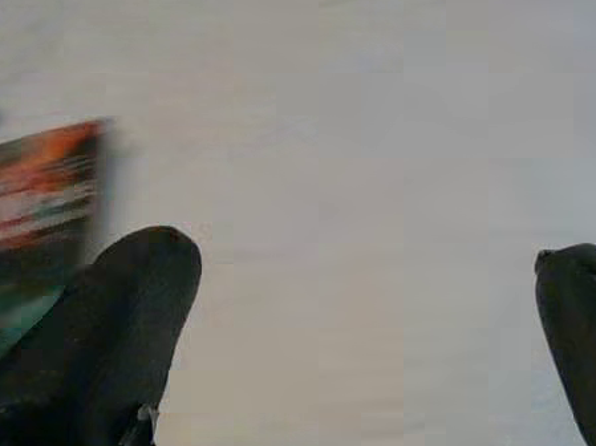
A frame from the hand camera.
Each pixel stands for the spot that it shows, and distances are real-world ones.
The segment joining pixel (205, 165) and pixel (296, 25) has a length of 0.19 m.
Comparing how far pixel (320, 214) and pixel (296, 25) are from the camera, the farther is pixel (296, 25).
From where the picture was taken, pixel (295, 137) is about 0.38 m away.
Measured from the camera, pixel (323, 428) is 0.24 m away.
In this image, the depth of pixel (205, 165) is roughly 0.37 m.
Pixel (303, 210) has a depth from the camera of 0.33 m.
